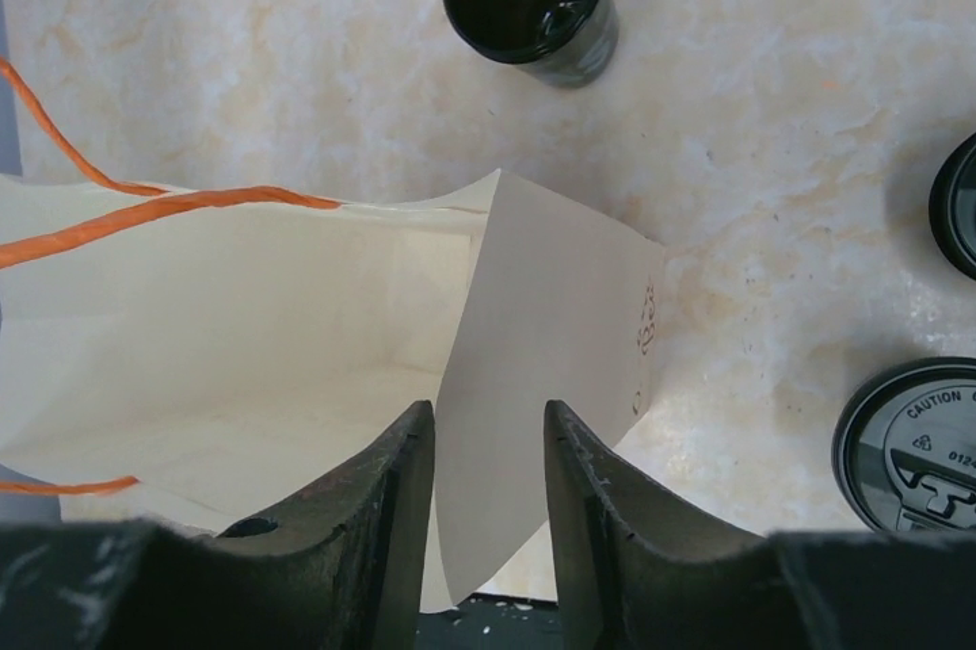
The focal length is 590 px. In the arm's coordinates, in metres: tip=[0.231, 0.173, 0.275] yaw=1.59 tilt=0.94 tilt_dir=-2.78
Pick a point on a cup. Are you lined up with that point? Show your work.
Cup: at (553, 37)
Going straight down, the gripper lands at: (510, 403)
Error right in the image ≈ -0.039 m (measured in the arm's xy plane; from this camera angle, the point appears right of the landing spot)
Error up in the image ≈ 0.172 m
Image right, in the arm's axes = (cos(yaw), sin(yaw)) = (cos(1.59), sin(1.59)) = (-0.019, 1.000)
Image up, in the arm's axes = (-sin(yaw), cos(yaw)) = (-1.000, -0.019)
Move = error right × image right + error up × image up = -0.039 × (-0.019, 1.000) + 0.172 × (-1.000, -0.019) = (-0.171, -0.042) m
Target = tip + move = (0.231, 0.173) + (-0.171, -0.042) = (0.060, 0.131) m
Length of the move = √((-0.171)² + (-0.042)²) = 0.176 m
Lined up (within 0.02 m)? 0.176 ≥ 0.02, so no
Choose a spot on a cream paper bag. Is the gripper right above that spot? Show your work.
Cream paper bag: at (227, 339)
Going straight down, the gripper lands at: (510, 403)
Error right in the image ≈ -0.198 m
Error up in the image ≈ 0.014 m
Image right, in the arm's axes = (cos(yaw), sin(yaw)) = (cos(1.59), sin(1.59)) = (-0.019, 1.000)
Image up, in the arm's axes = (-sin(yaw), cos(yaw)) = (-1.000, -0.019)
Move = error right × image right + error up × image up = -0.198 × (-0.019, 1.000) + 0.014 × (-1.000, -0.019) = (-0.010, -0.198) m
Target = tip + move = (0.231, 0.173) + (-0.010, -0.198) = (0.221, -0.025) m
Length of the move = √((-0.010)² + (-0.198)²) = 0.198 m
Lined up (within 0.02 m)? 0.198 ≥ 0.02, so no
